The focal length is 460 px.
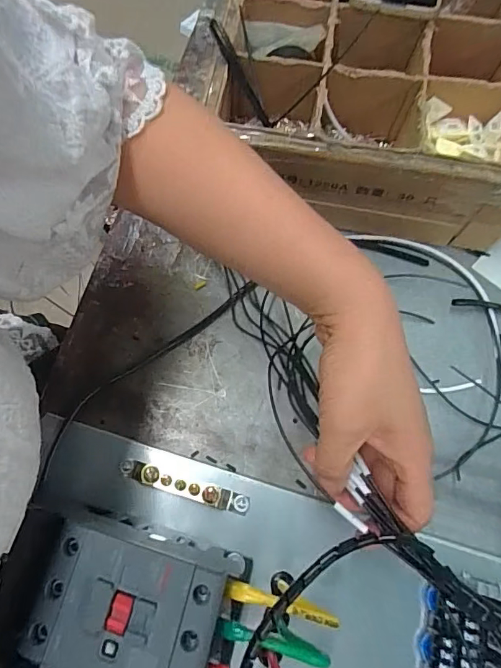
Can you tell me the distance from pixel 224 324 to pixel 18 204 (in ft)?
0.772

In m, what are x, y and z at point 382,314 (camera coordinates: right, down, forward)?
(0.074, -0.012, 0.265)

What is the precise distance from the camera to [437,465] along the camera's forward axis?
15.27 inches

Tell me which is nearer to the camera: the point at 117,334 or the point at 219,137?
the point at 219,137

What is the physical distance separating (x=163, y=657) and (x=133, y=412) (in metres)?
0.193

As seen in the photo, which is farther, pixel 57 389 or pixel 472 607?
pixel 57 389

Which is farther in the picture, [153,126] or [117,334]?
[117,334]

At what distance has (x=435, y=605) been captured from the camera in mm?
336

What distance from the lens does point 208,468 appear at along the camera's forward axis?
37.1cm

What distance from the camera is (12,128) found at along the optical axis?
0.577ft

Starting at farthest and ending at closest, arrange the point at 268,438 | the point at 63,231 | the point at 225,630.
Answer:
the point at 268,438, the point at 225,630, the point at 63,231

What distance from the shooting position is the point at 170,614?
0.238 m

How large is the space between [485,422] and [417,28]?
353mm

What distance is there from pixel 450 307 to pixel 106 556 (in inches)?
13.56

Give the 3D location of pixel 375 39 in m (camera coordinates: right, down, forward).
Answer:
(0.117, -0.279, 0.425)

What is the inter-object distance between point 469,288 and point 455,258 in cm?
3.2

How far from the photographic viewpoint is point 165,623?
23.6cm

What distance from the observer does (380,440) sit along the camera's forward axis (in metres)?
0.277

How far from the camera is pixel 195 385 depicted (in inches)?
15.80

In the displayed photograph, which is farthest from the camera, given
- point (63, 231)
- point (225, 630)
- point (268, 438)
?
point (268, 438)

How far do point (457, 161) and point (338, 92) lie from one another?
124 millimetres

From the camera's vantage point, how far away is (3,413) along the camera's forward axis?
7.37 inches

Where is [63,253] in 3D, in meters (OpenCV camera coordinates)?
(-0.123, -0.053, 0.289)
